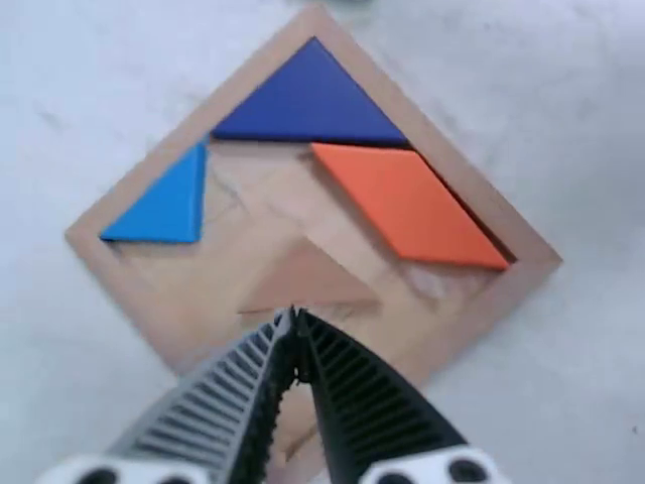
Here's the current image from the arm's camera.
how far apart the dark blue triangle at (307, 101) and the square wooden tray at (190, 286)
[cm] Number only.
7.7
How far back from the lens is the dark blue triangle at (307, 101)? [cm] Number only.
15.4
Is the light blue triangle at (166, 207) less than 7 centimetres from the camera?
no
